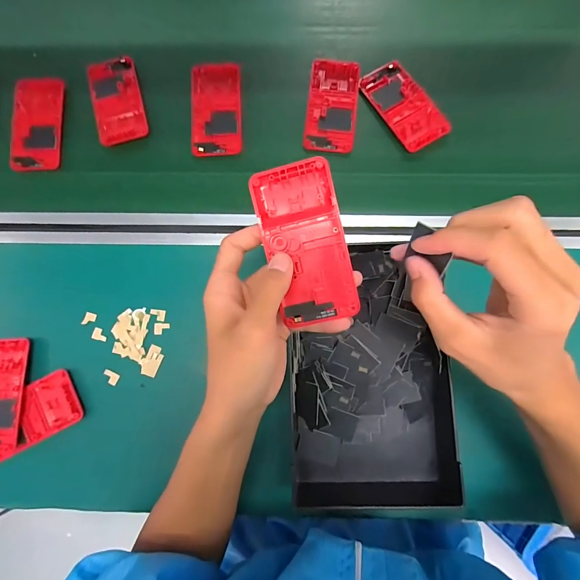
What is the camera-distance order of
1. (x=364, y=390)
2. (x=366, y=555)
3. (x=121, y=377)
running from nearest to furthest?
(x=366, y=555) < (x=364, y=390) < (x=121, y=377)

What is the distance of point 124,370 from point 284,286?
25.8cm

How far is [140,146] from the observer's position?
1.479 ft

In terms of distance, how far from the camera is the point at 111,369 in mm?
392

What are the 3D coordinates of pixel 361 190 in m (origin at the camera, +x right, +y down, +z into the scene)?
(0.090, -0.125, 0.429)

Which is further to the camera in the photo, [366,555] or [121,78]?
[121,78]

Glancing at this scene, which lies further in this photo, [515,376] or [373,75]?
[373,75]

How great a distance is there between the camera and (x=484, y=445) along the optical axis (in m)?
0.38

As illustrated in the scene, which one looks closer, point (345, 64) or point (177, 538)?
point (177, 538)

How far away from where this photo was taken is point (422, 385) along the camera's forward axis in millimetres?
364

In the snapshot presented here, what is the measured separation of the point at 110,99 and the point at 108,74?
4.1cm

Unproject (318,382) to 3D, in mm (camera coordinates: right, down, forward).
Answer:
(30, 96, 349)

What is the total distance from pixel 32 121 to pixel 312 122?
362 millimetres

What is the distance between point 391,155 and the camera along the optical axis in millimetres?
423

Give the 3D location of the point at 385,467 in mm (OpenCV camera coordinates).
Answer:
(102, 189, 362)

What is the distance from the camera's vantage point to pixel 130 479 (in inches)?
15.37

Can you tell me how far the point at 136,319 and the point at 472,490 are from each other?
424 mm

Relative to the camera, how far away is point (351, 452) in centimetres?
35.7

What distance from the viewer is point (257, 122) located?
693mm

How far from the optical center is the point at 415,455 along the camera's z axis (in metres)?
0.36

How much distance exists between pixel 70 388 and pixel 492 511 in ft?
1.58

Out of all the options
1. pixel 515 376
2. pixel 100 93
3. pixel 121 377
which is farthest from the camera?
pixel 100 93
